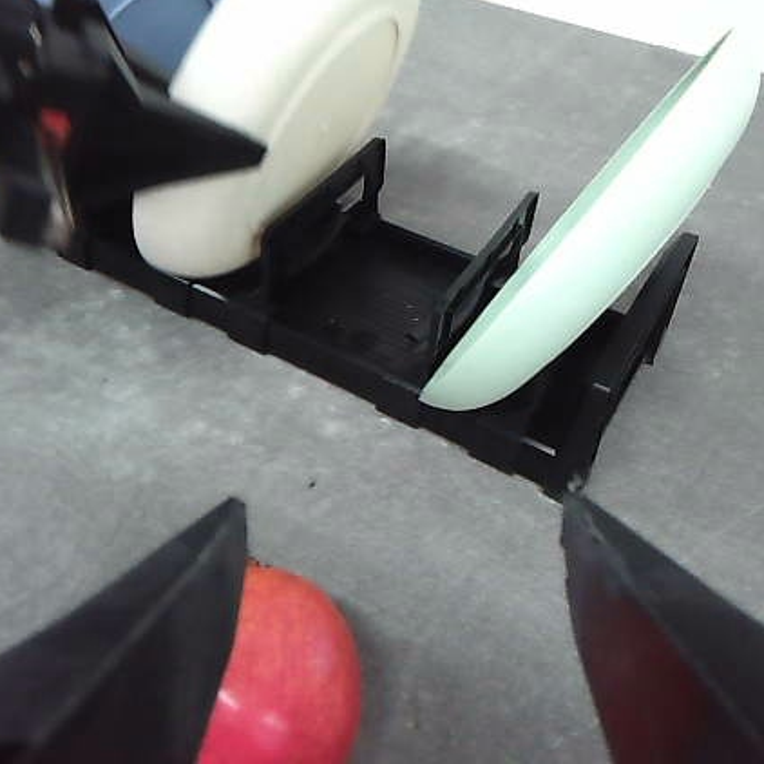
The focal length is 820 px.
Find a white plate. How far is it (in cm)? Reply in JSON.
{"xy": [625, 216], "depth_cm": 25.8}
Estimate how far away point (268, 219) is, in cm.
37.6
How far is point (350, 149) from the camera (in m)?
0.423
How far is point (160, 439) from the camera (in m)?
0.384
